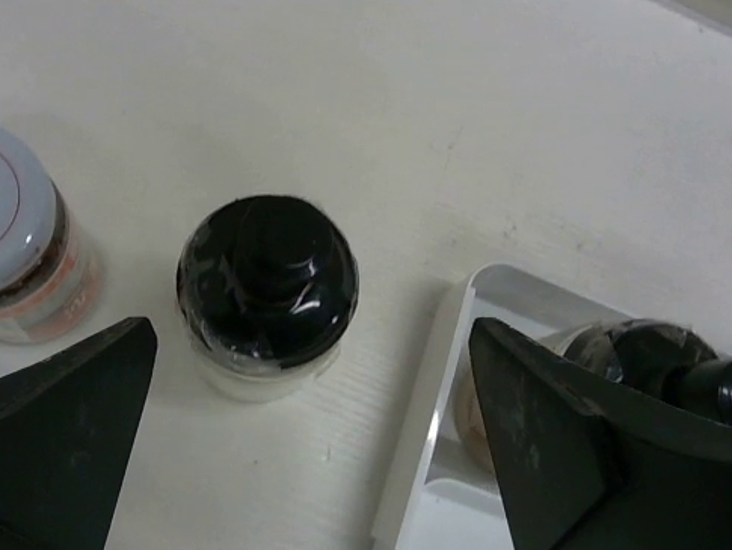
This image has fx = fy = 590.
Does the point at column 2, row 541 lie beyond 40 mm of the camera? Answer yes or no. yes
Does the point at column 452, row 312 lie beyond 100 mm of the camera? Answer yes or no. yes
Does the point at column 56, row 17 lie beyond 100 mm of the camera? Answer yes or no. yes
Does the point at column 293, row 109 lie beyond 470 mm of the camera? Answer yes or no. no
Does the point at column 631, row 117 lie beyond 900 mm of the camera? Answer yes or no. no
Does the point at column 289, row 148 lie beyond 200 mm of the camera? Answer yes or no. yes
